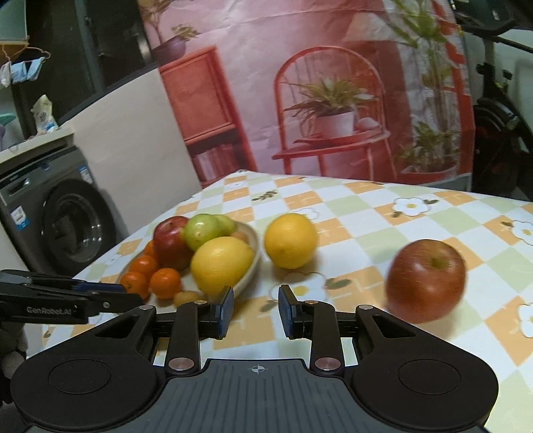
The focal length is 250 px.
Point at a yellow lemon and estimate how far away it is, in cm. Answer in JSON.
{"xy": [291, 236], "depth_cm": 23.2}
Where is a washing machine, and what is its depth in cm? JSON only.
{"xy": [58, 221], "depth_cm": 93.3}
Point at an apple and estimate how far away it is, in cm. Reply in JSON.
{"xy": [424, 286], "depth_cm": 13.2}
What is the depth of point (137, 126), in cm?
102.7
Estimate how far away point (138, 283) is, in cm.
26.2
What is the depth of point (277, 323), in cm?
20.5
